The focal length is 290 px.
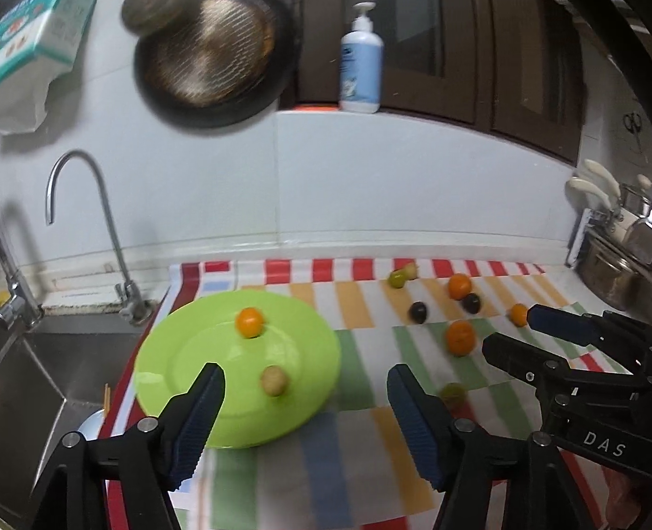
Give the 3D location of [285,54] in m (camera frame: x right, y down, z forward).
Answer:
(-0.045, -0.270, 0.293)

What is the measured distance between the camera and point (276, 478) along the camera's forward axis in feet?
0.59

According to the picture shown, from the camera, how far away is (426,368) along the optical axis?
29.3 centimetres

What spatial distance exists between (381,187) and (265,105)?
0.21m

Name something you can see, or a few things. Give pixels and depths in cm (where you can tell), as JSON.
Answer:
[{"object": "soap bottle", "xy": [361, 65], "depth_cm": 34.2}, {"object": "utensil rack", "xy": [613, 238]}, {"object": "tan round fruit", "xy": [273, 381], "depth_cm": 24.3}, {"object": "tissue box", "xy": [29, 37]}, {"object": "dark pan", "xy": [211, 56], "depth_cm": 26.2}, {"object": "green plate", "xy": [197, 351], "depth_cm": 29.2}]

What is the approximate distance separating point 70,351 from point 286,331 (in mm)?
342

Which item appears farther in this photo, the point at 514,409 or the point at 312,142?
the point at 312,142

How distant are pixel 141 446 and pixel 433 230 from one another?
0.51 meters

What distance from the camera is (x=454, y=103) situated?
0.44 m

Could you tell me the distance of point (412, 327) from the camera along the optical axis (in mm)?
356

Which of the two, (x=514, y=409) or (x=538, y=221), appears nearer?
(x=514, y=409)

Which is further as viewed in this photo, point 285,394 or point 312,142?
point 312,142

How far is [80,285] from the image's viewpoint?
1.289ft

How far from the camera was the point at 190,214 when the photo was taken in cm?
40.4

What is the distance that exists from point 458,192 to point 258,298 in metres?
0.38

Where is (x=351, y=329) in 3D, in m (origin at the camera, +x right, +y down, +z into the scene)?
(0.031, 0.079, 0.348)

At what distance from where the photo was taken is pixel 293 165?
397 millimetres

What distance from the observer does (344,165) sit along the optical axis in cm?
41.0
